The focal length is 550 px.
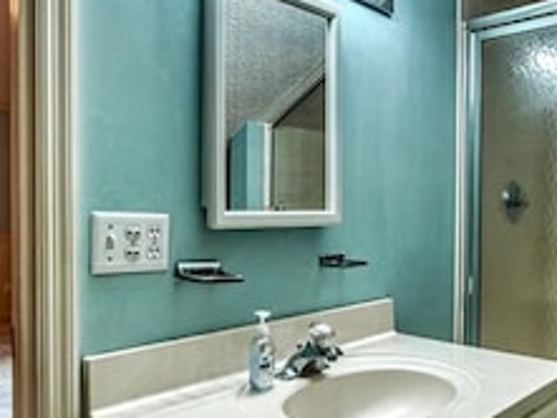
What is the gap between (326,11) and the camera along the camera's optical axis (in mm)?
1454

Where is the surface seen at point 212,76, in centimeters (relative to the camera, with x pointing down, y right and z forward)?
(-28, -13, 120)

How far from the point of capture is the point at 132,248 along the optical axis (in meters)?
1.10

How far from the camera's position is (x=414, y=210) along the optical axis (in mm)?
1788

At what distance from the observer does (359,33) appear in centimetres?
159

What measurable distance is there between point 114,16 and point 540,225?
4.90ft

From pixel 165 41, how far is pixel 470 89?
125 centimetres

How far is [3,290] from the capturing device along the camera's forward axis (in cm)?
571

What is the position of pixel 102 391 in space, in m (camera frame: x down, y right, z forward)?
(0.33, -0.31, 1.03)

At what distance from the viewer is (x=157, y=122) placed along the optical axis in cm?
115

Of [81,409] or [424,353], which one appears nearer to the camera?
[81,409]

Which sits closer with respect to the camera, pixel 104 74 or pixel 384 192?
pixel 104 74

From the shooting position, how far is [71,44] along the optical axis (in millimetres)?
1025

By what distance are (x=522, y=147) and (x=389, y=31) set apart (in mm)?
643

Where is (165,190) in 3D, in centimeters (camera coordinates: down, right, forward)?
(-4, -22, 116)

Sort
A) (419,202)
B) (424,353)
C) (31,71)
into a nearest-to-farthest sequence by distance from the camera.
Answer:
1. (31,71)
2. (424,353)
3. (419,202)

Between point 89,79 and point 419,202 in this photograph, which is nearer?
point 89,79

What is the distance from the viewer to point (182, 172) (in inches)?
46.7

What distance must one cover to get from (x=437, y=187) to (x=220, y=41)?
990 millimetres

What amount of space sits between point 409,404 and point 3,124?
5.42 m

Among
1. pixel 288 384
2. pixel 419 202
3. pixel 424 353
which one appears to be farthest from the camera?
pixel 419 202

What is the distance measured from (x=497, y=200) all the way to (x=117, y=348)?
1.43m

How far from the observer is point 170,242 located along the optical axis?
45.7 inches
